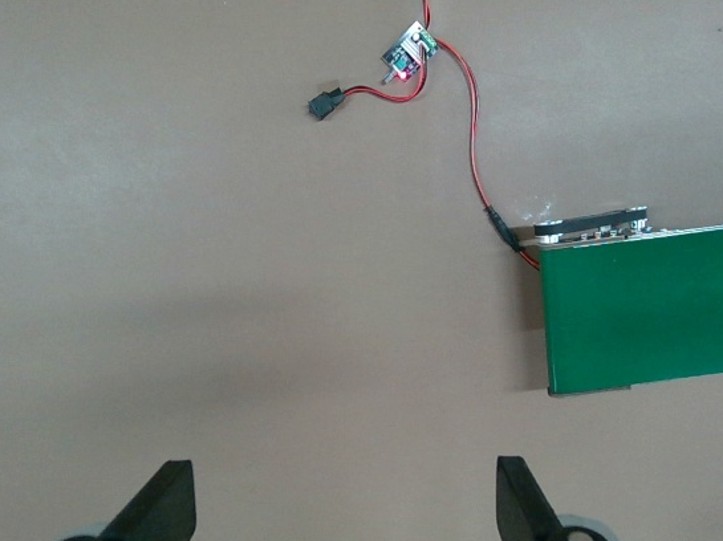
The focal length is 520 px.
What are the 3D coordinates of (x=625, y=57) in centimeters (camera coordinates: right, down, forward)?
(27.5, -22.2, 52.3)

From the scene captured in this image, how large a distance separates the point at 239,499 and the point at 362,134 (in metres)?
0.451

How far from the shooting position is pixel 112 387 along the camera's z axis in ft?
1.974

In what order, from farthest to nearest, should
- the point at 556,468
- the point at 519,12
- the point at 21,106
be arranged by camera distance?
the point at 556,468 > the point at 21,106 > the point at 519,12

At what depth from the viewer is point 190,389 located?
1.964ft

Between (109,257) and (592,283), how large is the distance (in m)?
0.512

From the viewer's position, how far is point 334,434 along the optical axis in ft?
1.974

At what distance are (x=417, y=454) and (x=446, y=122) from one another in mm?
379

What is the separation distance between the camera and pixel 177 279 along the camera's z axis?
0.579 metres

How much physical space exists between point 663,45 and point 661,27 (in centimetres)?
1.9

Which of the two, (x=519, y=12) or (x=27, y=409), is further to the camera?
(x=27, y=409)

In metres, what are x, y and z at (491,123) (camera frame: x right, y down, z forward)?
(0.138, -0.155, 0.540)

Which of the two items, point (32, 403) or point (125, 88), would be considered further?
point (32, 403)

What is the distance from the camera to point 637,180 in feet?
1.781

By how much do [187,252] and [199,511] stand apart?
31.5 cm

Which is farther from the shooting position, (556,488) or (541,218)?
(556,488)

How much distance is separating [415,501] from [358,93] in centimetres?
47.5

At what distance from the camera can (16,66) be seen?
21.59 inches

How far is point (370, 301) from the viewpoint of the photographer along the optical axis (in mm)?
575

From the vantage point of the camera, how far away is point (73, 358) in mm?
598

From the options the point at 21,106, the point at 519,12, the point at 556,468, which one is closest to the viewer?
the point at 519,12

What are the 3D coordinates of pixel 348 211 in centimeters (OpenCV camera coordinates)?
(-1.4, -6.4, 56.1)

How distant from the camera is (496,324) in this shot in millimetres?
574
